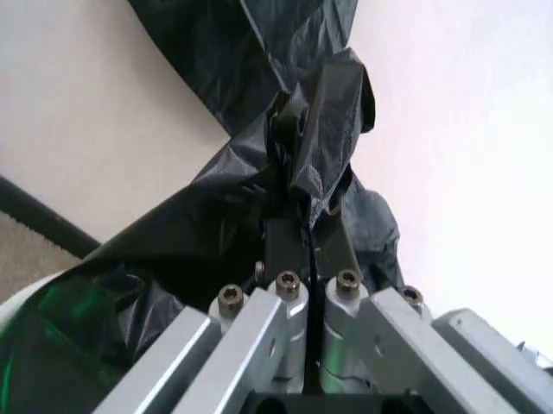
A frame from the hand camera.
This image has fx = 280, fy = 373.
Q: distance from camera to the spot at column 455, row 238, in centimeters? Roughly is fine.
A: 88cm
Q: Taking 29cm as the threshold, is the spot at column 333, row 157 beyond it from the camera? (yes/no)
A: No
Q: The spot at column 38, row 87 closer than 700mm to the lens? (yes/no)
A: Yes
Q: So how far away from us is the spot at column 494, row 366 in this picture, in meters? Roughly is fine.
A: 0.06m
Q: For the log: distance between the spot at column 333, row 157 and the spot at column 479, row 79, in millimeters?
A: 674mm
